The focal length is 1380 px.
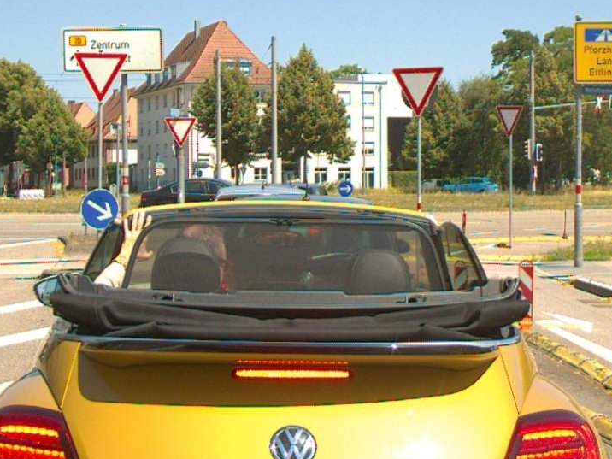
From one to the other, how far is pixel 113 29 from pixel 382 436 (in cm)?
2260

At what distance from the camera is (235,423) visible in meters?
3.36

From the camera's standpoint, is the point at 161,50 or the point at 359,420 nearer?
the point at 359,420

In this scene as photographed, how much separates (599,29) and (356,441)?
76.7ft

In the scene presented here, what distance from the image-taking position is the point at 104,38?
82.8ft

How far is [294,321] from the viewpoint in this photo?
12.2ft

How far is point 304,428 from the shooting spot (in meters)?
3.35

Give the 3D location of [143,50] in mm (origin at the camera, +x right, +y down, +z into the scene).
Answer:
(-3013, -3154, 25408)

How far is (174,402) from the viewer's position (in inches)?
134

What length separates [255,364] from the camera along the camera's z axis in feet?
11.2

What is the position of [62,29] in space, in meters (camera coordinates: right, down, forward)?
(-4.42, -3.46, 24.90)

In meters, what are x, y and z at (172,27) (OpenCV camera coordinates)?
(-2.51, -3.59, 25.68)

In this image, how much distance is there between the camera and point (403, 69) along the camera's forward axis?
21.6 metres

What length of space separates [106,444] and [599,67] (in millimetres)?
23394

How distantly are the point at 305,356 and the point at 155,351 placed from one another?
40 centimetres

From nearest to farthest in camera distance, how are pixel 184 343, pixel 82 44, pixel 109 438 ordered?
1. pixel 109 438
2. pixel 184 343
3. pixel 82 44

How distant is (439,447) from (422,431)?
66mm

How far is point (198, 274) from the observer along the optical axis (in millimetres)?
4615

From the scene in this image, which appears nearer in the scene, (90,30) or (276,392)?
(276,392)

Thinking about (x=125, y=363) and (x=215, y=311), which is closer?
(x=125, y=363)

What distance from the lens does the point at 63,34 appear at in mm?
25198

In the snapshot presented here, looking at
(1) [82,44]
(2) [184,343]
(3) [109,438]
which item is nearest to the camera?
(3) [109,438]

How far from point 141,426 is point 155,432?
0.06 metres
